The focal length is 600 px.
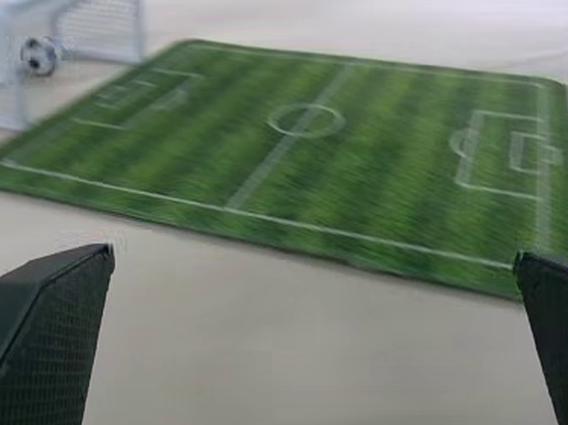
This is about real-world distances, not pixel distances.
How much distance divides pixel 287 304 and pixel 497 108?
0.18m

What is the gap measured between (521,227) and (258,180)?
0.10 metres

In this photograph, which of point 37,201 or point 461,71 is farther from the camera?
point 461,71

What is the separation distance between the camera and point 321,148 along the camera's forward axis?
0.26m

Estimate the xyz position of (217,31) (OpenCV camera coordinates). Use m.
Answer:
(-0.046, -0.126, 0.416)

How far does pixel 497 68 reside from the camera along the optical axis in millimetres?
344

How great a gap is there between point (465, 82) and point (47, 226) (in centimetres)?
22.7

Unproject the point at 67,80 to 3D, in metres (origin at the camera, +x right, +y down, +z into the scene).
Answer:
(-0.120, -0.073, 0.330)

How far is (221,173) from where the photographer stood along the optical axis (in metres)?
0.24

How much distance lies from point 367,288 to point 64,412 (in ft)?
0.38

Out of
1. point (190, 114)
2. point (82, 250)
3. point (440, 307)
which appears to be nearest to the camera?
point (82, 250)

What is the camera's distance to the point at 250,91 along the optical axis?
31.3cm

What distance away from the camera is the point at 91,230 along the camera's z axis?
20.6 cm

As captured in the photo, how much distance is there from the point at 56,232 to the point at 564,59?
304mm

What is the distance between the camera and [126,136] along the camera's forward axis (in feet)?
0.87

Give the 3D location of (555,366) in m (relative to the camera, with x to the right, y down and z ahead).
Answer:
(0.041, 0.023, 0.089)

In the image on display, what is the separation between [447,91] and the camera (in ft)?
1.02

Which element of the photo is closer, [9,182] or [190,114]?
[9,182]

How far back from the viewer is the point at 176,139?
263 mm

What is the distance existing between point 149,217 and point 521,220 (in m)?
0.13

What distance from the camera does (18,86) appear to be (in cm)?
27.0

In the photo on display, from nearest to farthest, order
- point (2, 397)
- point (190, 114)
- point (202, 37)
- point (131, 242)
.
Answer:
point (2, 397)
point (131, 242)
point (190, 114)
point (202, 37)

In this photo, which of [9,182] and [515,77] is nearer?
[9,182]
